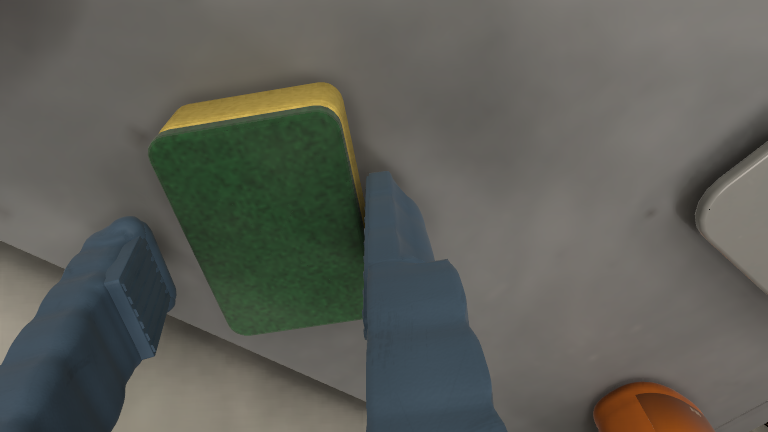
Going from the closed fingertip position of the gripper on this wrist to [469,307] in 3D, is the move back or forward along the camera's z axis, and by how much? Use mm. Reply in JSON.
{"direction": "forward", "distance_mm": 55}

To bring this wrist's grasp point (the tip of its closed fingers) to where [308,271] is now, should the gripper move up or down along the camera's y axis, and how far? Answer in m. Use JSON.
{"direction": "down", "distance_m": 0.022}

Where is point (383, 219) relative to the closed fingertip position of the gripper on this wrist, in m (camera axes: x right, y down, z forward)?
(0.005, 0.002, -0.047)

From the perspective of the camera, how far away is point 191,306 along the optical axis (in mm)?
239

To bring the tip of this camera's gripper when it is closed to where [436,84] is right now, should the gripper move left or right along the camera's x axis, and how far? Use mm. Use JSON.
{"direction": "right", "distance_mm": 25}

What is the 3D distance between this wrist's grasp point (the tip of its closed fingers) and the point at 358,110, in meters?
0.041

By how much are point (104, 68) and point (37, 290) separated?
117 millimetres

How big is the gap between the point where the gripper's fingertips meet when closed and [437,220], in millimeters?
37

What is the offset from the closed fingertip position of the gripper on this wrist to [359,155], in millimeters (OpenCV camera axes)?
(-5, -24, 3)

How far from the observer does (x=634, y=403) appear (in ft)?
0.906

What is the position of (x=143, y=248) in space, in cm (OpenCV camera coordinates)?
(-8.6, 1.2, 17.2)

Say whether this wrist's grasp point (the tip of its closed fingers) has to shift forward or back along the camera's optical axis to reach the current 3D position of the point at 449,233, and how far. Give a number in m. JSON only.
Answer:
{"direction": "forward", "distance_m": 0.028}

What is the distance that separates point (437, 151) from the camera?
0.649 ft

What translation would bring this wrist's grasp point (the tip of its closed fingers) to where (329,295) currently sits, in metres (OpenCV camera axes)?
(-0.017, 0.033, 0.002)

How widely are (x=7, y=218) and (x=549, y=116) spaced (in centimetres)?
23.0

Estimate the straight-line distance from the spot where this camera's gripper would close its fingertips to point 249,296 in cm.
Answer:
5.9

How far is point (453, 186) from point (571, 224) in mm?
61

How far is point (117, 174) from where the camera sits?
0.645ft

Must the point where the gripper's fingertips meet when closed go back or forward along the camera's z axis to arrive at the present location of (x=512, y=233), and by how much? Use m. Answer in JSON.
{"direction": "forward", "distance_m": 0.030}

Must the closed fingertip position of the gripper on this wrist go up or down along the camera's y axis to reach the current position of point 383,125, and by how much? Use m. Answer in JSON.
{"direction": "up", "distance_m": 0.035}
